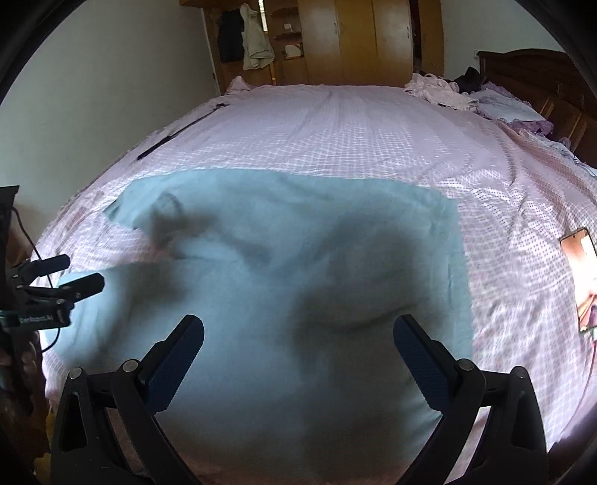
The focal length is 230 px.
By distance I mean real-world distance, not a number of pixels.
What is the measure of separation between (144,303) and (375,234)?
259 mm

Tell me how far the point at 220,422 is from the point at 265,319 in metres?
0.097

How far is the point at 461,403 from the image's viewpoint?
0.137 feet

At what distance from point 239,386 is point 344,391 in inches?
3.13

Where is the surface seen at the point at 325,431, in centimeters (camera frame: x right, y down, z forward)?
(1.8, 12.8, 12.1)

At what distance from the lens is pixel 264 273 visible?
8.20 inches

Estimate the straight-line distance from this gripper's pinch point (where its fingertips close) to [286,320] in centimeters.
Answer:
5.6

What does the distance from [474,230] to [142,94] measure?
99.59 inches

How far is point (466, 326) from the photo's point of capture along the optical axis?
0.146 meters

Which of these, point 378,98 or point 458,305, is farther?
point 378,98

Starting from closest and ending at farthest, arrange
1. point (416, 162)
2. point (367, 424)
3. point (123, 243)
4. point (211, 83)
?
1. point (367, 424)
2. point (123, 243)
3. point (416, 162)
4. point (211, 83)

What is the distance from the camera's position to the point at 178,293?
0.205 metres

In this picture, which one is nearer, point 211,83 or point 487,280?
point 487,280

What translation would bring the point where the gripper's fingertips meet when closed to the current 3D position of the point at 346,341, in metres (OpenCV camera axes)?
(0.035, 0.035, 0.034)

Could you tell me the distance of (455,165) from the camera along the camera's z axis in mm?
331

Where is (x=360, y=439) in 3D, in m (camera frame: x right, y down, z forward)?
(0.042, 0.131, 0.112)

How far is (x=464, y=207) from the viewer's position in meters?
0.256

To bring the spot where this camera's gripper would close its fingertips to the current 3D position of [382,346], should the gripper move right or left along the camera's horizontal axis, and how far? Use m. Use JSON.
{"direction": "right", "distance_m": 0.063}

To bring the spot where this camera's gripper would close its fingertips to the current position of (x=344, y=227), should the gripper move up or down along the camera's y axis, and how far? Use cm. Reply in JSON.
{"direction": "up", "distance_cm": 5.8}

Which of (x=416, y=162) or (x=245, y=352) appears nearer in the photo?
(x=245, y=352)

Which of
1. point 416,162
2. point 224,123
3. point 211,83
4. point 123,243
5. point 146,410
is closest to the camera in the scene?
point 146,410

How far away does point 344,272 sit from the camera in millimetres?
204

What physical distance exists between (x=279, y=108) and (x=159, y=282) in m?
0.743

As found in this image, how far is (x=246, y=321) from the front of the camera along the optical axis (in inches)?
7.18

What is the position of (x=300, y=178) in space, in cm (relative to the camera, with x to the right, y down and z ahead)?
(0.3, -10.3, 32.7)

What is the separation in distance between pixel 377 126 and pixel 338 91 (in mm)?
682

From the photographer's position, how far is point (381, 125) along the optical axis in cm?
49.0
